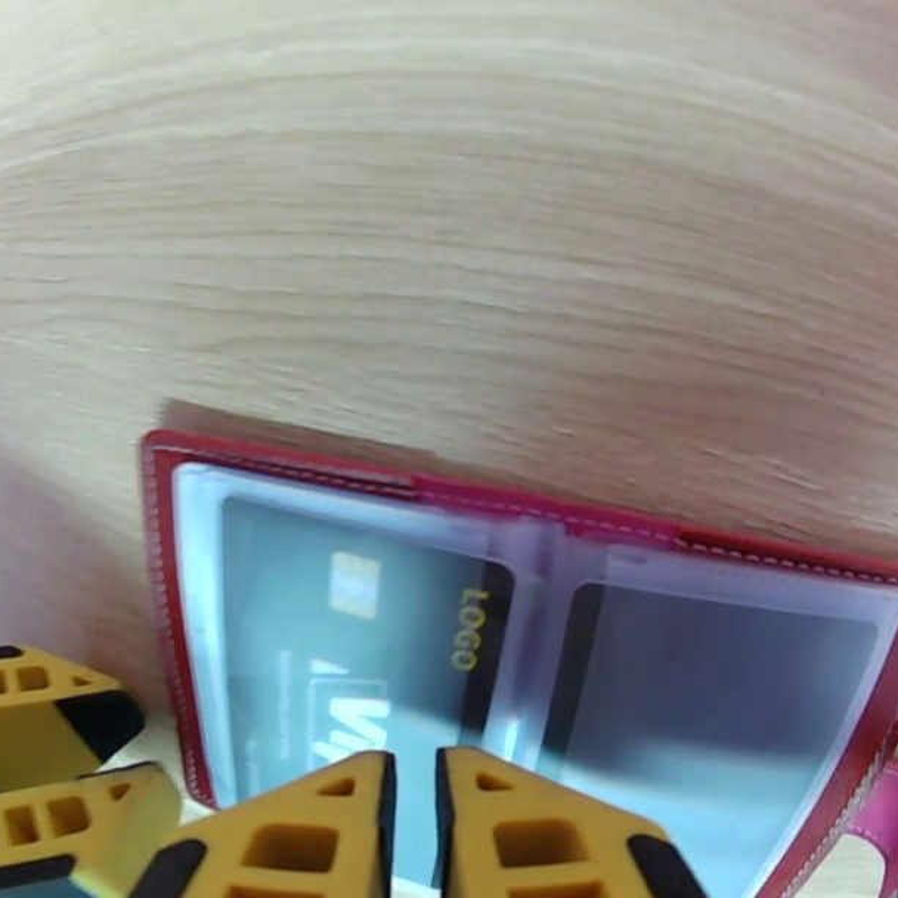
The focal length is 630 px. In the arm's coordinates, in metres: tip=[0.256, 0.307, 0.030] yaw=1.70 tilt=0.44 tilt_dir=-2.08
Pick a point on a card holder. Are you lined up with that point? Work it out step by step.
Card holder: at (725, 684)
Where the gripper would land: (453, 718)
Error right in the picture ≈ 0.047 m
Error up in the picture ≈ 0.013 m
Picture right, in the arm's axes = (cos(yaw), sin(yaw)) = (cos(1.70), sin(1.70)) = (-0.129, 0.992)
Picture up, in the arm's axes = (-sin(yaw), cos(yaw)) = (-0.992, -0.129)
Move = error right * picture right + error up * picture up = 0.047 * (-0.129, 0.992) + 0.013 * (-0.992, -0.129) = (-0.019, 0.045) m
New position = tip + move = (0.256, 0.307) + (-0.019, 0.045) = (0.237, 0.352) m
Distance to move = sqrt((-0.019)^2 + 0.045^2) = 0.049 m
Lined up (within 0.02 m)? 0.049 >= 0.02, so no
